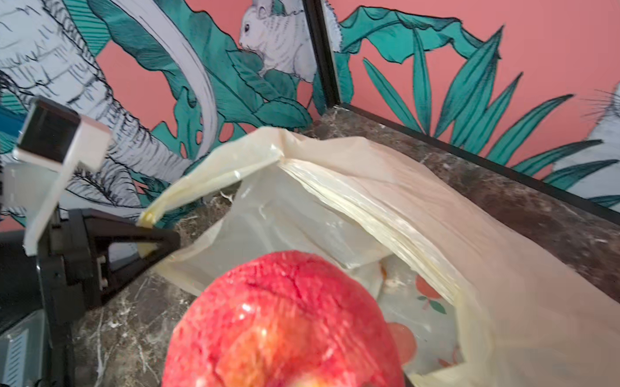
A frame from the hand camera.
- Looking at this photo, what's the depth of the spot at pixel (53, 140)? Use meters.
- Approx. 0.159 meters
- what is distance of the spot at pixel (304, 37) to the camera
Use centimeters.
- Approx. 68.4 centimeters
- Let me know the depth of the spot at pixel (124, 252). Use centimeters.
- Approx. 23.4 centimeters
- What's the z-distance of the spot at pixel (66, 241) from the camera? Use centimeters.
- Approx. 18.3 centimeters
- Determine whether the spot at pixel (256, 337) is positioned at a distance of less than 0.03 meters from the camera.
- No
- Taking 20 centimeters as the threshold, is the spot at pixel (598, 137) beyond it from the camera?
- Yes
